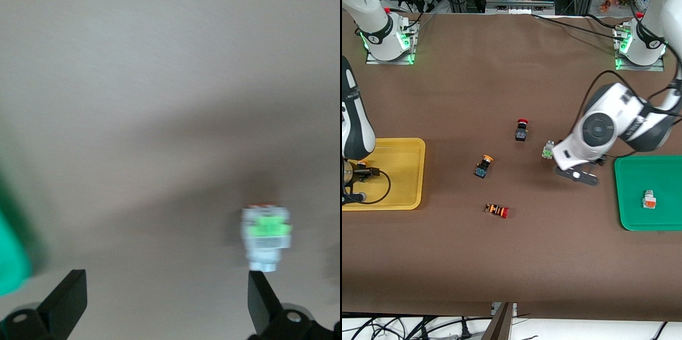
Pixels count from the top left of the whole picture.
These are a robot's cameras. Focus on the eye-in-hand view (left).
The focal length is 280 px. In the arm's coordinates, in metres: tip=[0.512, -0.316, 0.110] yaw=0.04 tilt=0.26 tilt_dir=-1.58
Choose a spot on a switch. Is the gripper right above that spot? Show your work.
Switch: pixel (266, 237)
Going straight down, the gripper lands at: (176, 194)
Gap right in the picture ≈ 0.085 m
Gap up in the picture ≈ -0.033 m
Picture right, in the arm's axes = (cos(yaw), sin(yaw)) = (cos(0.04), sin(0.04)) = (0.999, 0.040)
Picture up, in the arm's axes = (-sin(yaw), cos(yaw)) = (-0.040, 0.999)
Move = gap right * picture right + gap up * picture up = 0.085 * (0.999, 0.040) + (-0.033) * (-0.040, 0.999) = (0.086, -0.030) m
Target = tip + move = (0.512, -0.316) + (0.086, -0.030) = (0.598, -0.346) m
Length of the move = sqrt(0.086^2 + (-0.030)^2) = 0.091 m
Lined up (within 0.02 m)? 0.091 >= 0.02, so no
